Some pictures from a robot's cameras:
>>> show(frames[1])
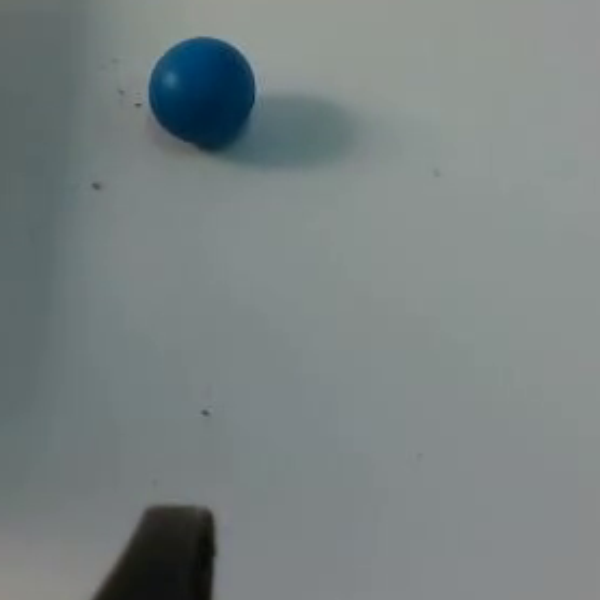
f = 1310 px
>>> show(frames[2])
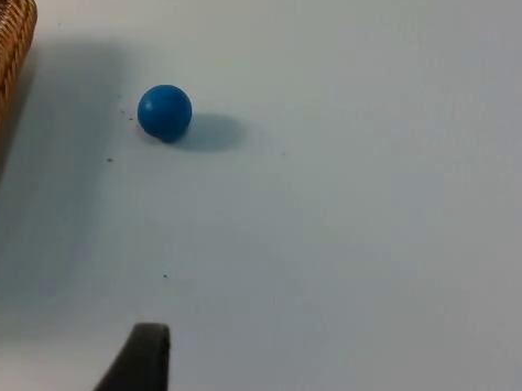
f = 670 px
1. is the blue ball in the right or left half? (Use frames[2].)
left
